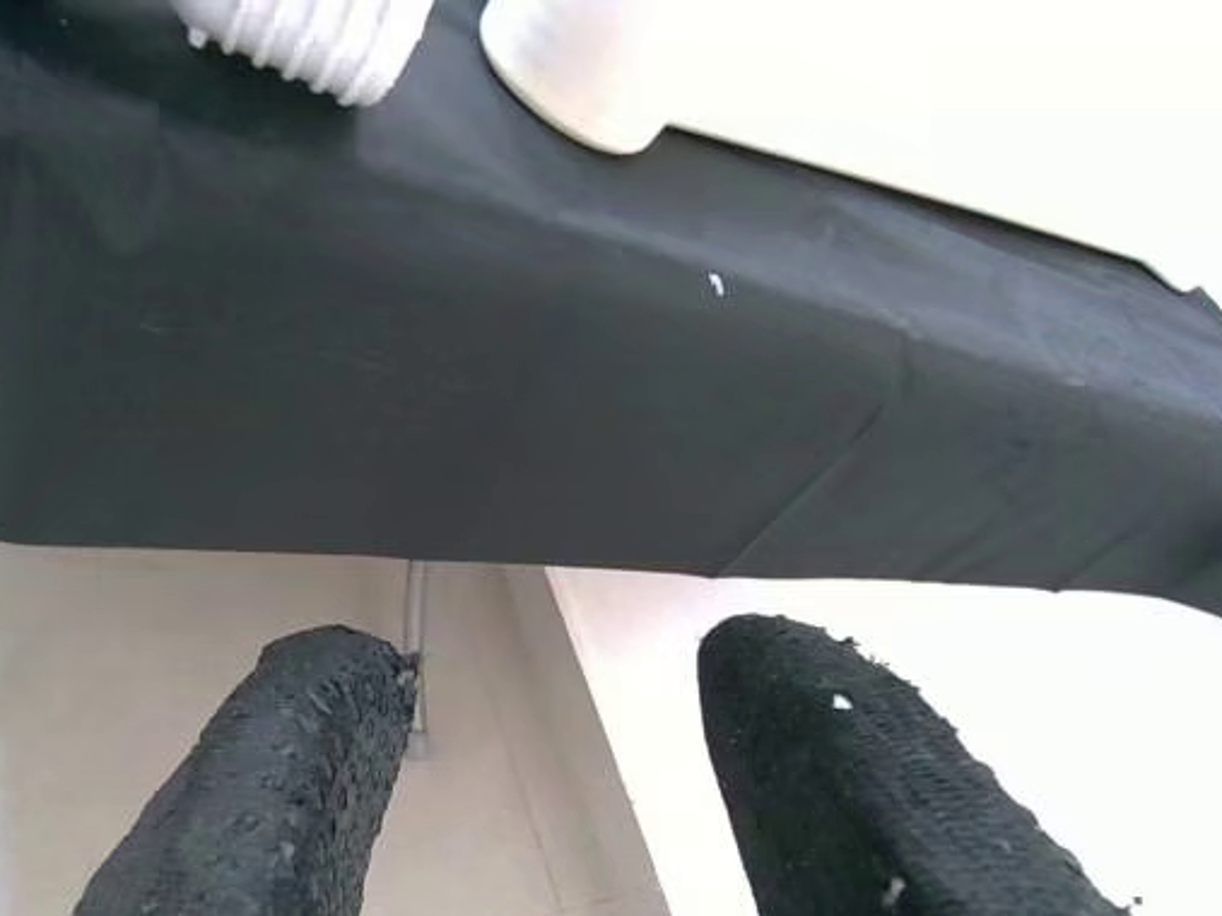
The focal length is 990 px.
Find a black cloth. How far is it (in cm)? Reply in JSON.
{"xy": [51, 276], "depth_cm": 18.9}
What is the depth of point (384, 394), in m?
0.240
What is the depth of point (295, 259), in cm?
20.2
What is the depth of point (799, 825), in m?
0.076
